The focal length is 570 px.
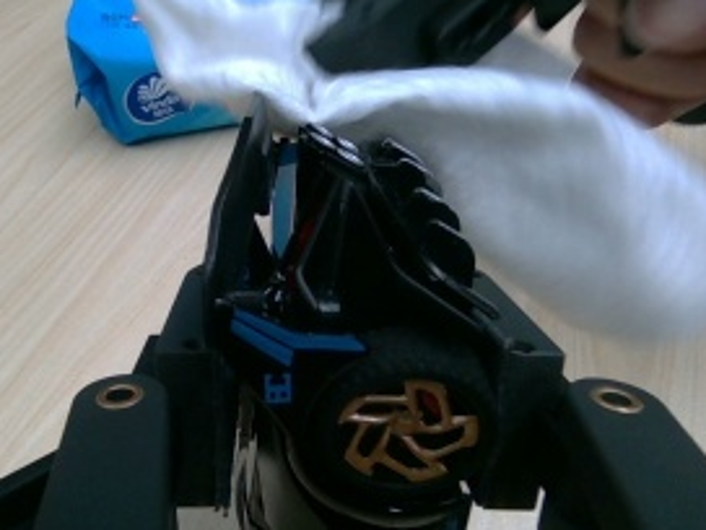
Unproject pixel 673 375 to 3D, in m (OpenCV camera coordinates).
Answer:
(0.117, 0.041, 0.223)

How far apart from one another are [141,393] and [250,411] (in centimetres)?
1.9

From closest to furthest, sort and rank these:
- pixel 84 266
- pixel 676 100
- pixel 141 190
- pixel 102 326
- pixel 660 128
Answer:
1. pixel 676 100
2. pixel 102 326
3. pixel 84 266
4. pixel 141 190
5. pixel 660 128

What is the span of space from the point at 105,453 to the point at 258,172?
0.043m

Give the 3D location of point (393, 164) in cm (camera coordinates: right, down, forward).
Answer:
(0.5, -1.4, 8.2)

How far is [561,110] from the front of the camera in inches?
3.98

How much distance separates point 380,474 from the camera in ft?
0.257

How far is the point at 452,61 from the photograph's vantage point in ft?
0.352

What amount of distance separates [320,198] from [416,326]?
23 mm

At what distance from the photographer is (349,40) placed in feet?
0.322

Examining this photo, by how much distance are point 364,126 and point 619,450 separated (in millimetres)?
52

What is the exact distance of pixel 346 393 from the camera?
0.244 ft

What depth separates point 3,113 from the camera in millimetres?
322

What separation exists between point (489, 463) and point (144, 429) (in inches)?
1.85

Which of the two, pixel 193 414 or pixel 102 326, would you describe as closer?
pixel 193 414

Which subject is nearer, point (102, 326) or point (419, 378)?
point (419, 378)

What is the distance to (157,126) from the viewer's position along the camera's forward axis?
29.3 cm

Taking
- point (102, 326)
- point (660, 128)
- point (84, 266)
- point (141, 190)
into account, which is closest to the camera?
point (102, 326)

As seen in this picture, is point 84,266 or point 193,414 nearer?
point 193,414

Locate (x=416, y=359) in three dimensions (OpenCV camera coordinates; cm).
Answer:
(0.8, 1.2, 7.6)

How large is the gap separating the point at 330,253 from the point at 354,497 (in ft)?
0.113

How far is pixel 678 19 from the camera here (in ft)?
0.392

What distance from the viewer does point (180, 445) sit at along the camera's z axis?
73mm
